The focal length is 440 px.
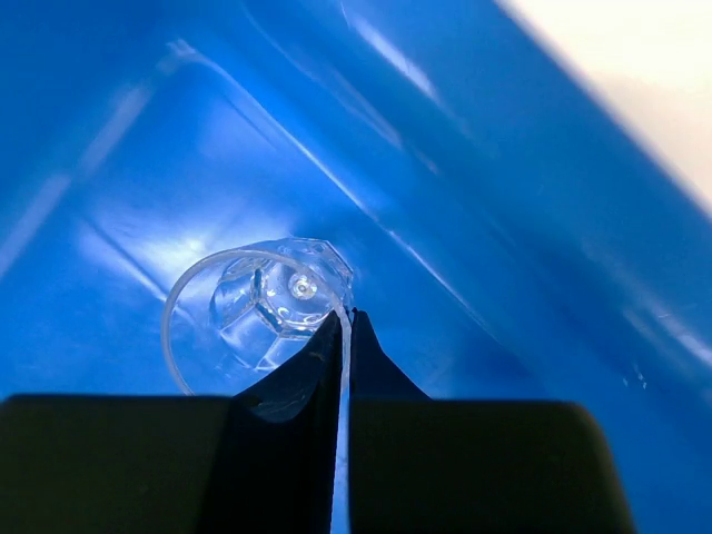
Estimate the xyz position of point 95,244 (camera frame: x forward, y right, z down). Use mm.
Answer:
(234, -147, -11)

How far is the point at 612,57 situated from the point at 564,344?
0.143 meters

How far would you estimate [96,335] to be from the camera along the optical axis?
0.790ft

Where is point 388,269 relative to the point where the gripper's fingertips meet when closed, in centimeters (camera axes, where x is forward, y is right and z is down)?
(7.5, 1.8, -1.6)

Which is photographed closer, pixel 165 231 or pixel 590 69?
pixel 590 69

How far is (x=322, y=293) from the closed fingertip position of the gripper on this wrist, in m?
0.066

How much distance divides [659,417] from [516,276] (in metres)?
0.108

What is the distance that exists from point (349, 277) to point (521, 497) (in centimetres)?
19.9

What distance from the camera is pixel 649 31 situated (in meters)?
0.206

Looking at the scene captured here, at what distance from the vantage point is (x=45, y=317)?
241 mm

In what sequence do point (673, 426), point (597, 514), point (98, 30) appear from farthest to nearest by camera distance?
point (673, 426) → point (98, 30) → point (597, 514)

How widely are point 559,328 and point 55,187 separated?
0.273m

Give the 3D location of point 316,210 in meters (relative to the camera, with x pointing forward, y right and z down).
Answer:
(0.224, -0.025, -0.027)

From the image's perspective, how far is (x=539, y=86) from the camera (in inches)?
8.32

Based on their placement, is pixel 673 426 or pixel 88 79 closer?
pixel 88 79

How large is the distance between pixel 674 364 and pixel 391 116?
0.193m

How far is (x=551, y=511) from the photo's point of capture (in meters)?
0.029

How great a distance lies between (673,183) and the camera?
0.212 metres

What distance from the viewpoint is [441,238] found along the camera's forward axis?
0.217 metres

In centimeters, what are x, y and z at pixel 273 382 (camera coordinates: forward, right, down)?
(8.7, -1.8, 2.4)

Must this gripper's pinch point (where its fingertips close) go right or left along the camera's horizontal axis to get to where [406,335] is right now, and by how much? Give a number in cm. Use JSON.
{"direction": "right", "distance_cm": 2.7}

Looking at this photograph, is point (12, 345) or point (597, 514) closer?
point (597, 514)

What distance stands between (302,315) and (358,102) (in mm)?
108

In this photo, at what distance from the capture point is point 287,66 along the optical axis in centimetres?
21.1

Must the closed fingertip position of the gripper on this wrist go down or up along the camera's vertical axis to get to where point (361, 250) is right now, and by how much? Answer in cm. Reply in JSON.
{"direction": "up", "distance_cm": 2.6}

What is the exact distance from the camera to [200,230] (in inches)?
9.00

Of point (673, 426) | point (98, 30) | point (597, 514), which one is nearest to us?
point (597, 514)
